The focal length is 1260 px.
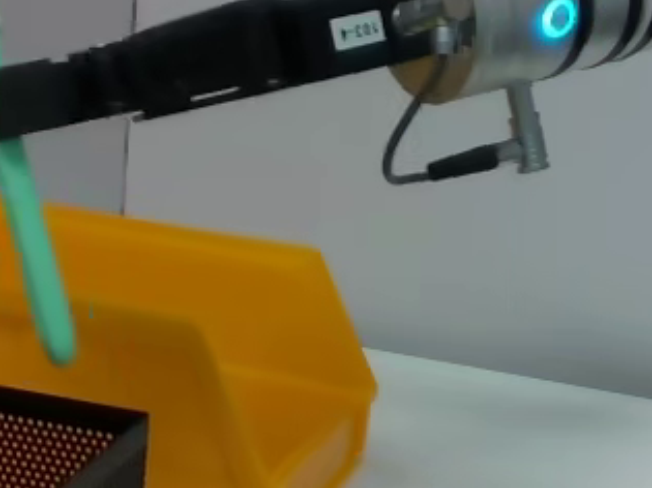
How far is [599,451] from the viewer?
695mm

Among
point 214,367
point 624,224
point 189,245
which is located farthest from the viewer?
point 624,224

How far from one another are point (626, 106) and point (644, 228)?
8.2cm

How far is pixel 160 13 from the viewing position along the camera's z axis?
869 millimetres

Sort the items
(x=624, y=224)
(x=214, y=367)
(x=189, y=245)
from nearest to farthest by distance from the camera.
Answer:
(x=214, y=367) < (x=189, y=245) < (x=624, y=224)

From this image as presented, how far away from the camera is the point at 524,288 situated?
2.806ft

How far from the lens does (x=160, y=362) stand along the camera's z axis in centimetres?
45.3

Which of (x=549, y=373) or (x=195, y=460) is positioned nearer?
(x=195, y=460)

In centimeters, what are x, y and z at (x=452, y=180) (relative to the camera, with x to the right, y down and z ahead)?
(8.5, -4.3, 85.0)

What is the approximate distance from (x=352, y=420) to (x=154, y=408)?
12.1 cm

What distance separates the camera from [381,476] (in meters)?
0.634

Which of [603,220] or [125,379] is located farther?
[603,220]

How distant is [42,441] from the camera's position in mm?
389

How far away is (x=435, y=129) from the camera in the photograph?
84.8 cm

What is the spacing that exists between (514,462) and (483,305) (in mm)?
207

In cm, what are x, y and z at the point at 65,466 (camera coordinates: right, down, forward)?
(-8.0, 6.9, 38.9)

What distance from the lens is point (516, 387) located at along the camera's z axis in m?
0.792

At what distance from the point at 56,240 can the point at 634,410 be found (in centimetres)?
37.5

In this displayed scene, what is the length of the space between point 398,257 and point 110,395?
16.77 inches

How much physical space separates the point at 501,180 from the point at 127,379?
43.9cm

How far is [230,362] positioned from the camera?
1.922 ft

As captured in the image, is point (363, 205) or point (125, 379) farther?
point (363, 205)

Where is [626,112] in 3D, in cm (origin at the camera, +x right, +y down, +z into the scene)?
(19.5, -8.5, 82.2)
